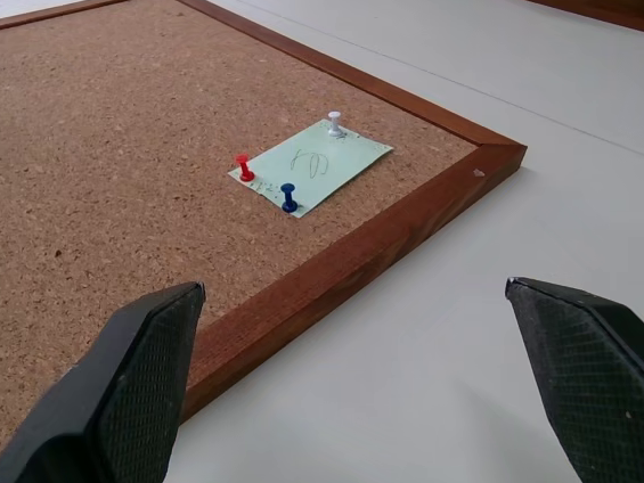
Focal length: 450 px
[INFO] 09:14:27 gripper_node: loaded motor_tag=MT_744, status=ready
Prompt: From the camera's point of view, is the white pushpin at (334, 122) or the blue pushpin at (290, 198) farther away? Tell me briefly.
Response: The white pushpin, I'd say.

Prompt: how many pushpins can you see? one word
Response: Three

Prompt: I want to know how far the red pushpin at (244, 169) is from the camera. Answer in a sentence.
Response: I'd estimate 22.0 centimeters.

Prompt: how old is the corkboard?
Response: I can't tell the corkboard's age from a photo.

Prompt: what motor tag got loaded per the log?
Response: The loaded motor tag is MT_744.

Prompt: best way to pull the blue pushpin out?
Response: Grip it by its plastic head and pull straight out along the pin, keeping clear of the sharp tip.

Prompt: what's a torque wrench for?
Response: Tightening fasteners to a set torque

